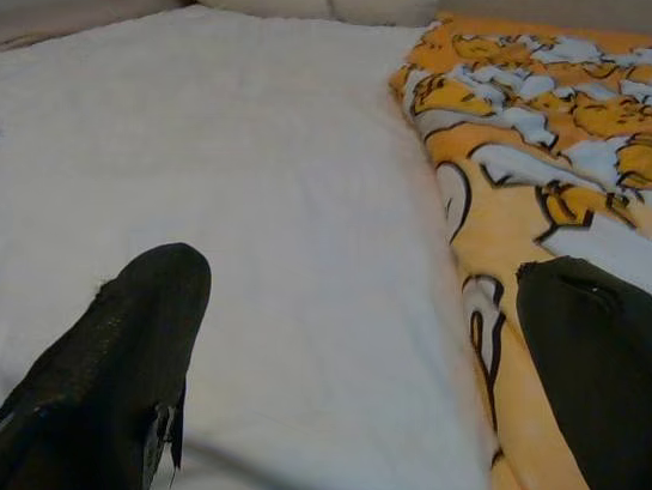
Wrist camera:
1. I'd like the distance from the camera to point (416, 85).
66.0 cm
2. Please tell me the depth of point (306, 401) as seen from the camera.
31.6 cm
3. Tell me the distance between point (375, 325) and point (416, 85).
41.1 cm
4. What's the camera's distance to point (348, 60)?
90.7 cm
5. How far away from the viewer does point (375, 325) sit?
36.8 cm
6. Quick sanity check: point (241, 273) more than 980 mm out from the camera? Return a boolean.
False
